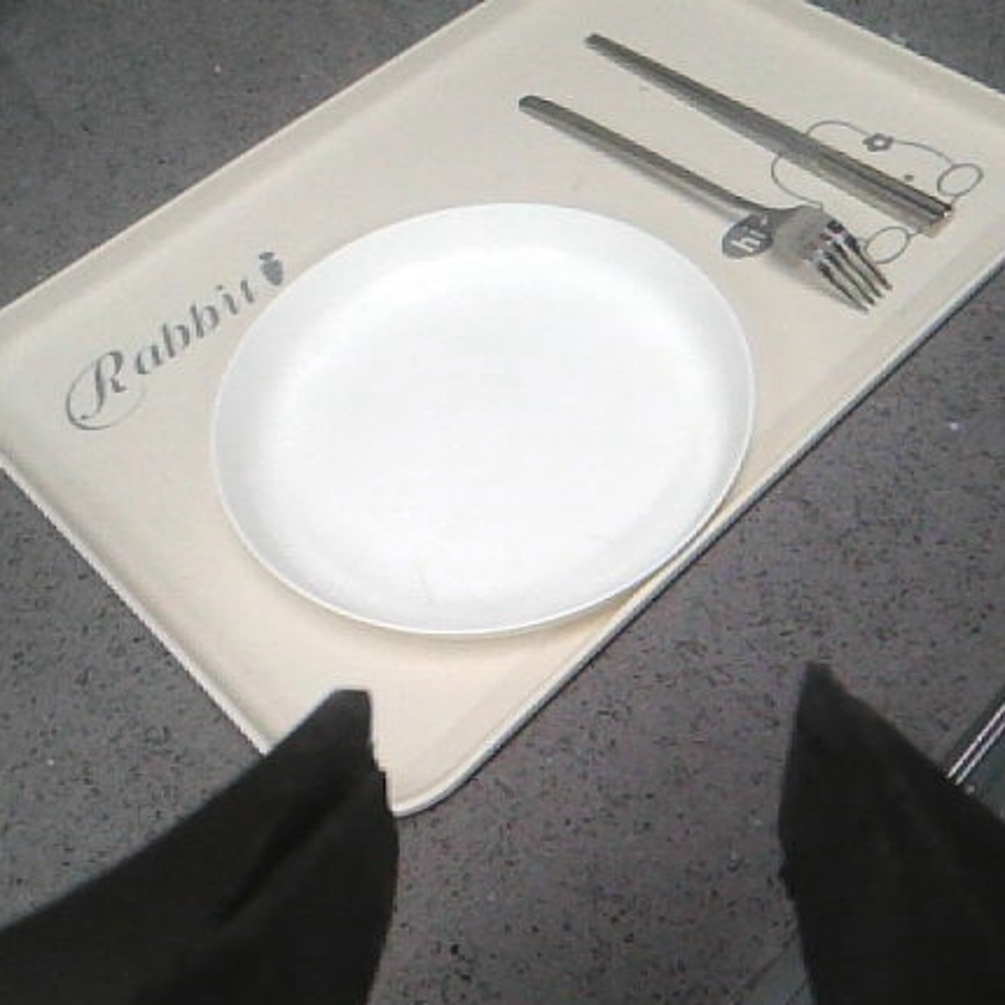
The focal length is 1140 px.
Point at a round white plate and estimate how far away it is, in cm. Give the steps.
Position in the image: (484, 419)
Edge pixels: (213, 419), (751, 419)
Apparent size = 751 - 213 = 538 px
Physical size ≈ 18.2 cm
Distance = focal length × physical size / apparent size = 1140 × 18.2 / 538 = 38.6 cm
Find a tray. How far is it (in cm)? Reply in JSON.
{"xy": [85, 386], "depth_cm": 42.7}
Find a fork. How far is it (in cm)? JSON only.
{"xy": [812, 239], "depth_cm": 44.1}
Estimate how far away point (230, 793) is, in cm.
9.1
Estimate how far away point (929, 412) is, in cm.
39.5
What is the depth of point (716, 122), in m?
0.48
